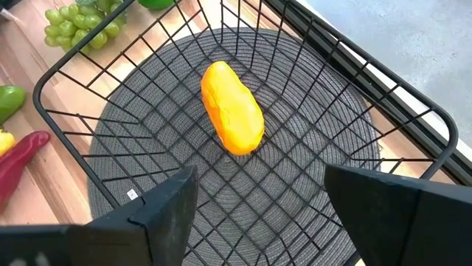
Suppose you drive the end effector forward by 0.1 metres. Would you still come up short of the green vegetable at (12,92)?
Yes

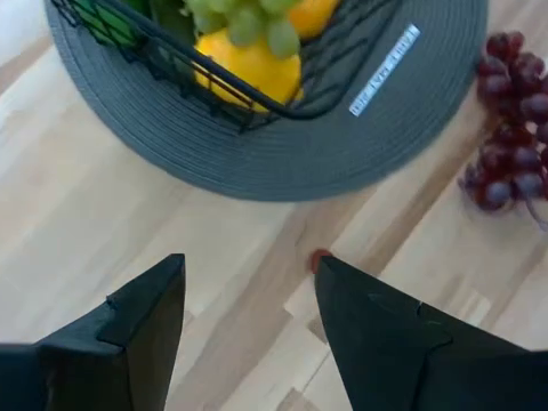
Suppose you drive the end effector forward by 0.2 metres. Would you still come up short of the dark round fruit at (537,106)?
No

